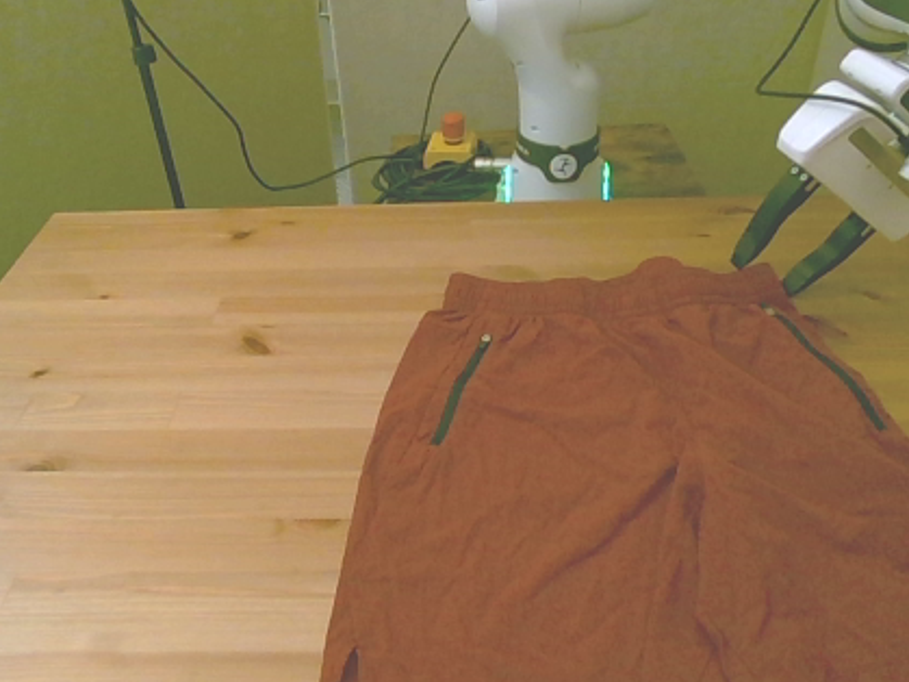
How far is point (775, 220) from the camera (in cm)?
73.2
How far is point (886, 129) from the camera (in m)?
0.694
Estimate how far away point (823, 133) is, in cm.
67.7
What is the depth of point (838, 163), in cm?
70.4
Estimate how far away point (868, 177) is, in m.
0.727
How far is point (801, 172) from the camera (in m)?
0.718
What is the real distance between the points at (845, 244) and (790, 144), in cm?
14.5
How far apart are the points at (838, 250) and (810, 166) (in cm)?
12.7
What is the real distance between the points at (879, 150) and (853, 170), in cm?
2.8
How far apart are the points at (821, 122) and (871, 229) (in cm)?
15.8
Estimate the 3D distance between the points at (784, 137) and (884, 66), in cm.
9.0
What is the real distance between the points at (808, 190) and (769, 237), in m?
0.051
